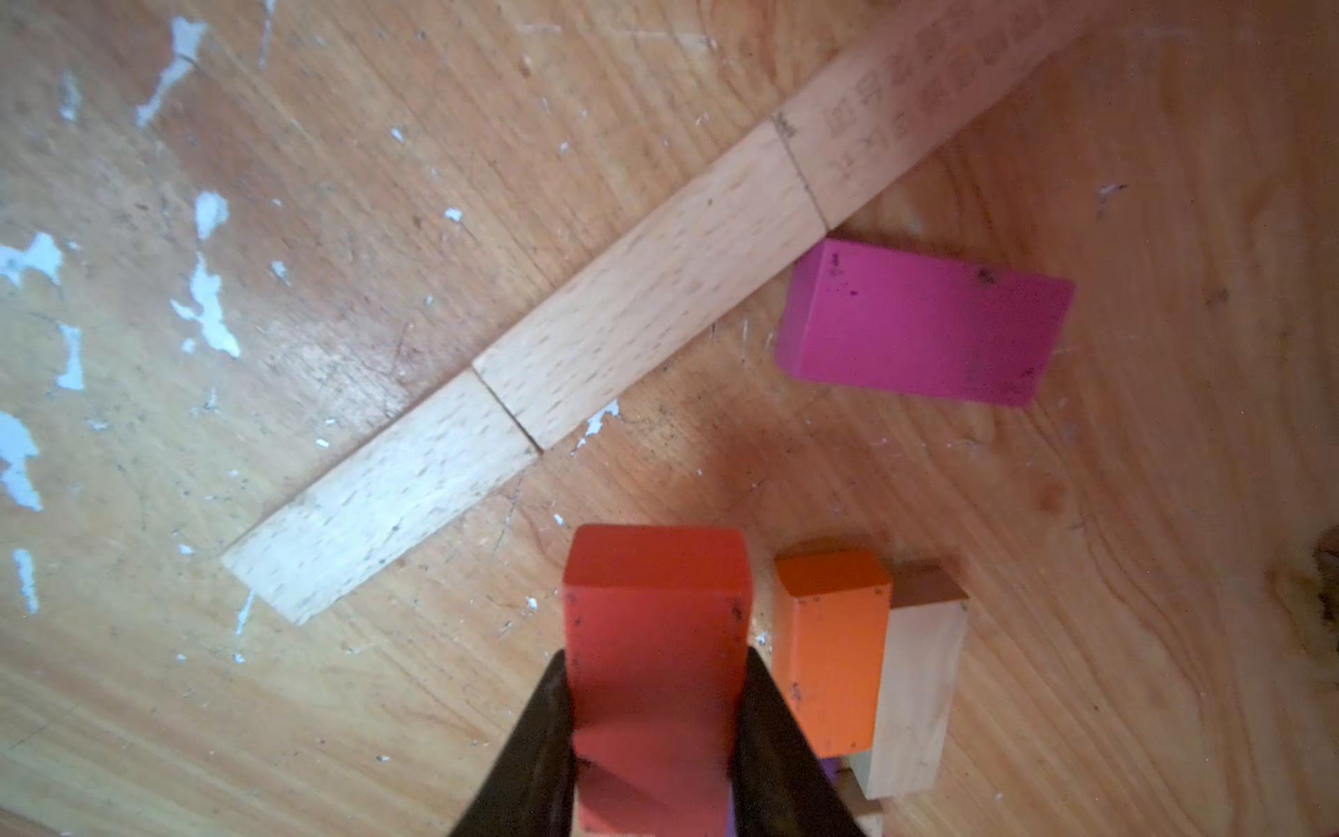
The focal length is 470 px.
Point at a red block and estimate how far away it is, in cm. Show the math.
Position in the image: (657, 585)
Edges: (568, 679), (742, 683)
Apparent size = sqrt((742 - 568)^2 + (683 - 679)^2) = 174 px
True size: about 2.9 cm
Distance = focal length * true size / apparent size = 470 * 2.9 / 174 = 7.8 cm
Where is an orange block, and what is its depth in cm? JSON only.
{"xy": [834, 591], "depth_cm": 12.6}
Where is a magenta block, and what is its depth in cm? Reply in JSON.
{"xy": [895, 321], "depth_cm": 10.3}
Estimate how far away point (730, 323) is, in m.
0.115
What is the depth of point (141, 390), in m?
0.109
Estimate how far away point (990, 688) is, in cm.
16.5
